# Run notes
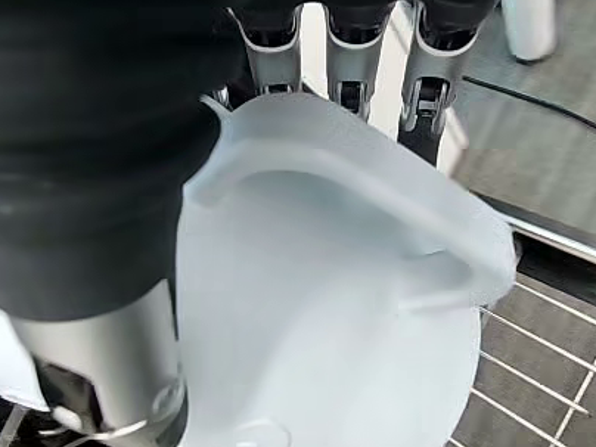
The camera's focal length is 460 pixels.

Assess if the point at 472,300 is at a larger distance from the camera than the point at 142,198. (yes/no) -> Yes.
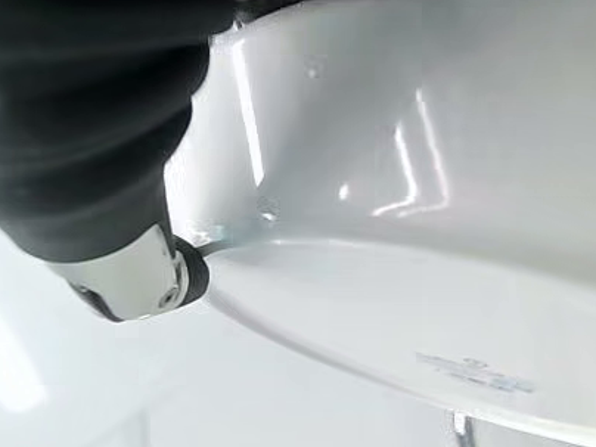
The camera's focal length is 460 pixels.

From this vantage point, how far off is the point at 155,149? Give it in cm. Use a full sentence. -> In camera coordinates, the point at 155,149 has a depth of 6.5 cm.
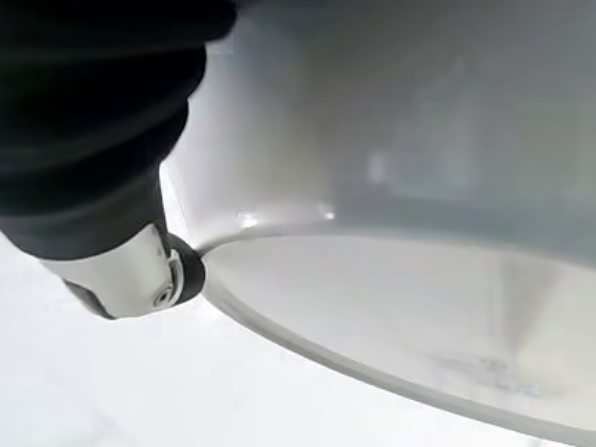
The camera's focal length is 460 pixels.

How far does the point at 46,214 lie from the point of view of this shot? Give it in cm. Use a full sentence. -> From where the picture was taken, the point at 46,214 is about 8.1 cm away.
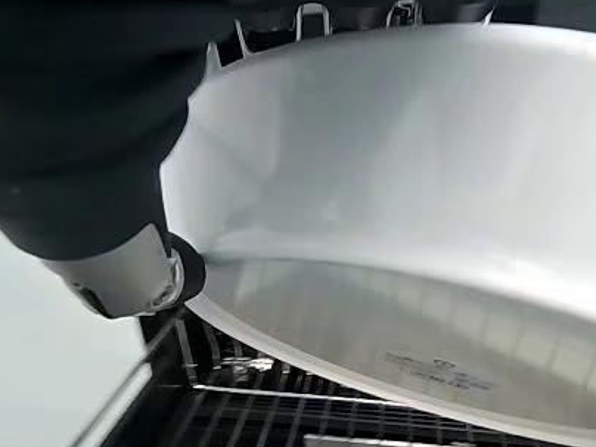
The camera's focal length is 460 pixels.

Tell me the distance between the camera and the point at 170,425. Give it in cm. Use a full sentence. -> From the lens, the point at 170,425 is about 40.3 cm away.
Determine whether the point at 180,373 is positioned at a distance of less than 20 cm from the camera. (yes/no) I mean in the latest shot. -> No.
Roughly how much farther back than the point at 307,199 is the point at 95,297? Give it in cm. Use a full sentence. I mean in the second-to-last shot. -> How much farther the point at 95,297 is than the point at 307,199 from the camera: 5.0 cm.
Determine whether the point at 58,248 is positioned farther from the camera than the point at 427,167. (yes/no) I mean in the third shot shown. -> Yes.
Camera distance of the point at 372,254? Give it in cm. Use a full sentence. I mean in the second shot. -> The picture puts the point at 372,254 at a depth of 9.5 cm.
